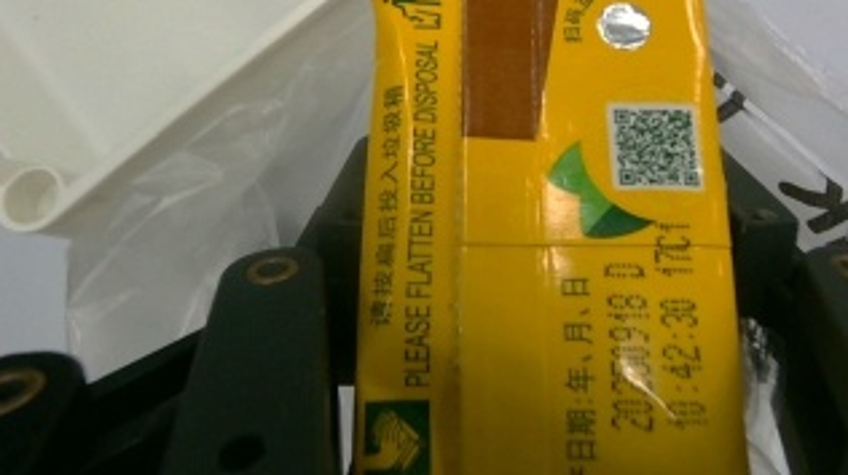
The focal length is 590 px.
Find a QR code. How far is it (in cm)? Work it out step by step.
Location: (656, 151)
Endpoints: (613, 147), (696, 147)
Apparent span = 696 − 613 = 83 px
Real span ≈ 1.1 cm
Depth = focal length × real span ÷ apparent span = 590 × 1.1 ÷ 83 = 7.8 cm
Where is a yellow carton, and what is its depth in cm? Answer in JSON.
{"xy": [548, 360], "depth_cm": 6.9}
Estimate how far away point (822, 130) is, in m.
0.204
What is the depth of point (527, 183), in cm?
7.5
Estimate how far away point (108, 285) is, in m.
0.160
